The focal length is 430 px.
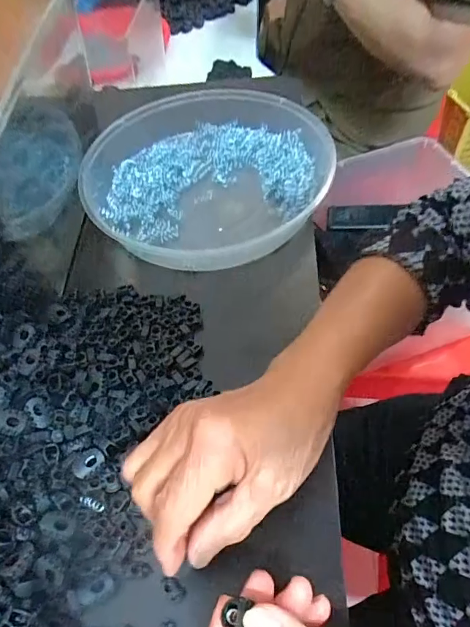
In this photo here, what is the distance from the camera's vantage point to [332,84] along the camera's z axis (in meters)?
0.778

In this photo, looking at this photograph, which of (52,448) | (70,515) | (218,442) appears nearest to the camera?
(218,442)

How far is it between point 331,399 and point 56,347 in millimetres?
223

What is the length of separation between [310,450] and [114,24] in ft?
3.204

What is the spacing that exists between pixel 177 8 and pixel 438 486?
1025 millimetres

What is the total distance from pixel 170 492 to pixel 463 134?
160.2 centimetres

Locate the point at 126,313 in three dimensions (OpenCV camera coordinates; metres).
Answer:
(-0.091, 0.002, 0.361)

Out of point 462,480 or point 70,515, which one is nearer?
point 70,515

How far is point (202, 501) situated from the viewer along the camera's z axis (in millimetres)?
189

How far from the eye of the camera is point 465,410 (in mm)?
338

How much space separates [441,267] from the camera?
310mm

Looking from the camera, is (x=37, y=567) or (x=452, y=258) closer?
(x=37, y=567)

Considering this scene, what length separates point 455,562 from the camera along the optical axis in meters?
0.265

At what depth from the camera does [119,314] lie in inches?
14.21

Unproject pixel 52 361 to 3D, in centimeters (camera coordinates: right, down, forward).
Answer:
(-13.7, 3.8, 31.7)

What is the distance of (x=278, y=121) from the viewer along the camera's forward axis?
48.2 centimetres

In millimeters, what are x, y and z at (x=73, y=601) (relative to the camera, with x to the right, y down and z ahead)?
(-96, 170, 226)

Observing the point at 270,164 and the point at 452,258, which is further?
the point at 270,164

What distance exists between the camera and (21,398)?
29.2 cm

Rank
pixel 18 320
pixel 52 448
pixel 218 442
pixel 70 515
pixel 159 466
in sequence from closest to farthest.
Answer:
pixel 218 442, pixel 159 466, pixel 70 515, pixel 52 448, pixel 18 320

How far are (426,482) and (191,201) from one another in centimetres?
32.8

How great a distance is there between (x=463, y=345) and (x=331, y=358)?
477 millimetres

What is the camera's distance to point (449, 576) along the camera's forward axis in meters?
0.266
